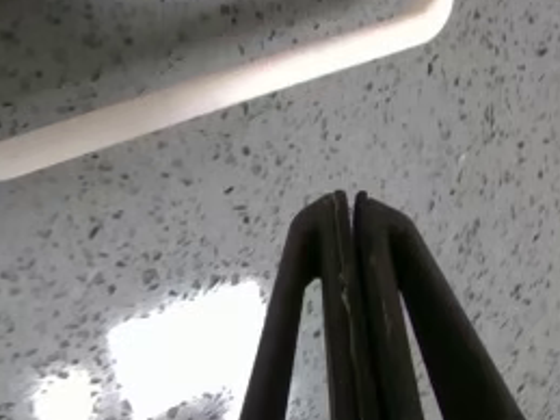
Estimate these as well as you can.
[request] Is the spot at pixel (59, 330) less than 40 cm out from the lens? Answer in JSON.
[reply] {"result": true}
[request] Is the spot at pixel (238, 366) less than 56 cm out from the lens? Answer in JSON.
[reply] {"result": true}
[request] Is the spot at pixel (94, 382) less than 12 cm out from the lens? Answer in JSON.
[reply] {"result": false}
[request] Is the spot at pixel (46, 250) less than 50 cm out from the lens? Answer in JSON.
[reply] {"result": true}
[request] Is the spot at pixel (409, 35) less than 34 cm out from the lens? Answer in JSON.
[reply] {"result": true}
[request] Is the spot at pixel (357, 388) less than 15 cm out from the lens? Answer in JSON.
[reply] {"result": true}
